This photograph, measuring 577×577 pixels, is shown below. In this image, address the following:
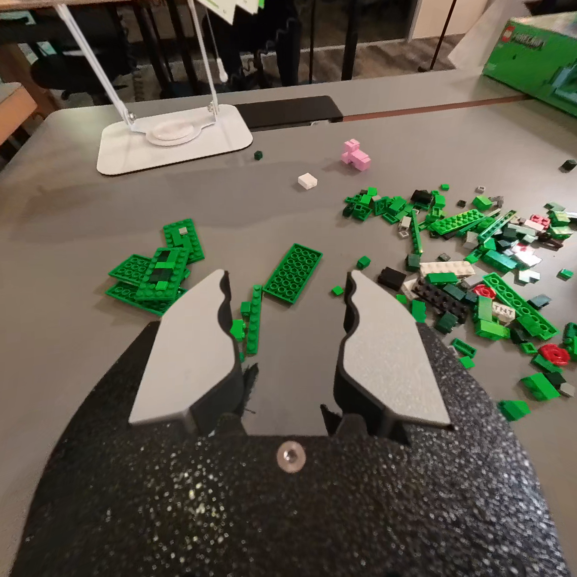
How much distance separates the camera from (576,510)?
0.14m

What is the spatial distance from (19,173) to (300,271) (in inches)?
17.17

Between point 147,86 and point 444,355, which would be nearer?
point 444,355

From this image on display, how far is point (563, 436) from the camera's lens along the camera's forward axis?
156mm

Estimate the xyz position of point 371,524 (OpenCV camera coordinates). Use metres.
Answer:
(0.014, 0.040, 0.041)

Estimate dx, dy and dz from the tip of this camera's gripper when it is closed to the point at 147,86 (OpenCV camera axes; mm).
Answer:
(-1413, -2011, 2280)

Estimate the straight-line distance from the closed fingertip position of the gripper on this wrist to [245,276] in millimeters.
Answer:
99

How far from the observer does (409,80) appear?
0.49 metres

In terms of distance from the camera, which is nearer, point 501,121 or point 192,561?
point 192,561

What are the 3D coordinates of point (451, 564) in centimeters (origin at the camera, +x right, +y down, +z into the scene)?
(2.5, 4.3, 3.7)

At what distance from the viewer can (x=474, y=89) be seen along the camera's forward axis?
0.46 meters

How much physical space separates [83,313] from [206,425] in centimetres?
21.8

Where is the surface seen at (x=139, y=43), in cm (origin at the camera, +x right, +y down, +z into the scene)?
(-168.8, -277.0, 273.9)

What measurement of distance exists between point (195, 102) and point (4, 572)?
0.61 metres

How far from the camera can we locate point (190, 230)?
26.5 cm

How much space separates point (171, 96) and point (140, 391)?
2109 mm

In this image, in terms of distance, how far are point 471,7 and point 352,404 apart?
4.94 meters

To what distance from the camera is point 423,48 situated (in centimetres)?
286.4

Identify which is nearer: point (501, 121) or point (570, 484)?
point (570, 484)

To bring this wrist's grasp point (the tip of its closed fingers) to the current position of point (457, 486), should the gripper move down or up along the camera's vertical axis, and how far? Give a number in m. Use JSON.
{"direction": "down", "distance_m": 0.047}

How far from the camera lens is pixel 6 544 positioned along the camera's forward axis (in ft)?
0.44

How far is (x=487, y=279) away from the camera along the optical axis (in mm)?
221

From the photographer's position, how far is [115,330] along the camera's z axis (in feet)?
0.68

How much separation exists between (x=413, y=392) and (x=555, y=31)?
0.67m

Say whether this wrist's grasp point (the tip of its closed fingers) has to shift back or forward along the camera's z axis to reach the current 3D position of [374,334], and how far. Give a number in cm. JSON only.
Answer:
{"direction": "back", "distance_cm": 5.9}

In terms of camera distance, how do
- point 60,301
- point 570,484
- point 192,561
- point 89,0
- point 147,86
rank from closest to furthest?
point 192,561, point 570,484, point 60,301, point 89,0, point 147,86

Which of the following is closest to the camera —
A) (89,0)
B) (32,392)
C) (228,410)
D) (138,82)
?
(228,410)
